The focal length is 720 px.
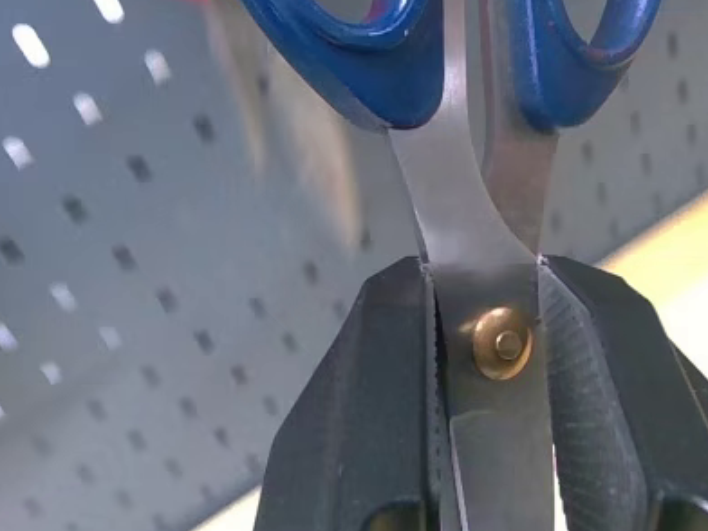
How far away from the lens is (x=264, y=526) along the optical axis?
0.066m

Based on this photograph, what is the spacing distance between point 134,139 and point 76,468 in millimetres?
147

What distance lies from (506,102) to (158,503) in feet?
0.901

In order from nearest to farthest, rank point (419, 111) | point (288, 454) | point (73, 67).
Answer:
point (288, 454)
point (419, 111)
point (73, 67)

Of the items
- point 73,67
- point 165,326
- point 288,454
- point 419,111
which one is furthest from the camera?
point 165,326

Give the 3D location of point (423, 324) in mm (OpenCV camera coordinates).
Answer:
(8, 7, 86)

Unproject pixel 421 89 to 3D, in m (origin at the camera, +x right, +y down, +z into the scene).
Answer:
(0.009, -0.023, 0.091)

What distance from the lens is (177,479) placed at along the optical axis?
0.316 m

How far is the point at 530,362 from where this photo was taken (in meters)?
0.102

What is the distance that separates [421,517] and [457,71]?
5.8cm

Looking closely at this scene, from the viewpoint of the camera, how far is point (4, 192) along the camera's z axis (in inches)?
8.66

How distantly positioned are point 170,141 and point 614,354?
0.580 ft

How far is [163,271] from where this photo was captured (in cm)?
25.0

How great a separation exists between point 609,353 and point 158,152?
0.584 ft

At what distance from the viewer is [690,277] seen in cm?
29.1

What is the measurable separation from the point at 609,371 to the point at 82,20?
7.03 inches

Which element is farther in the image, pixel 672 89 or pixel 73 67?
pixel 672 89

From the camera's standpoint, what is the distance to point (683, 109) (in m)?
0.276

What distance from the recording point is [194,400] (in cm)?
29.1

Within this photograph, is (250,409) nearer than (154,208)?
No

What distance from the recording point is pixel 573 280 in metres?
0.092

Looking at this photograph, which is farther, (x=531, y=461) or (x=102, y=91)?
(x=102, y=91)

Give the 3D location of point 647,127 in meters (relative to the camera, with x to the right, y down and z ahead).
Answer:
(0.119, -0.056, 0.276)
